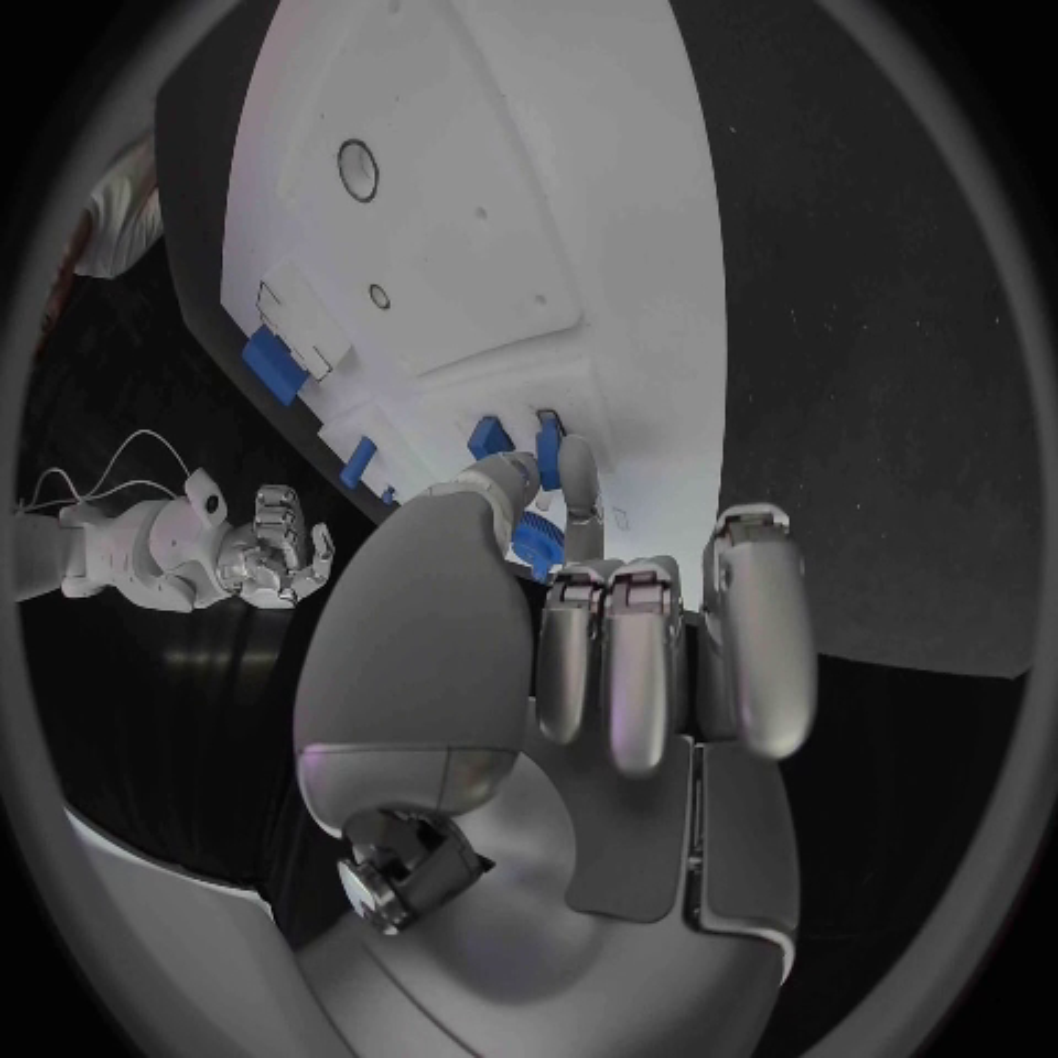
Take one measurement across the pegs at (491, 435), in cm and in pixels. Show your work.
Physical span ~ 2.1 cm
Endpoints: (468, 448), (505, 429)
Apparent span = sqrt((505 - 468)**2 + (448 - 429)**2) = 42 px
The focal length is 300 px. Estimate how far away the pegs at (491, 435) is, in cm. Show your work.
Depth = focal length * physical span / apparent span = 300 * 2.1 / 42 = 15.0 cm
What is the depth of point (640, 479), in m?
0.151
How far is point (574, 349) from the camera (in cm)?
10.9
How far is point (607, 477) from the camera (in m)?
0.158
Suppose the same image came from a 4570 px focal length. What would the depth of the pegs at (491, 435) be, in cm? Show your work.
Depth = focal length * physical span / apparent span = 4570 * 2.1 / 42 = 228.5 cm
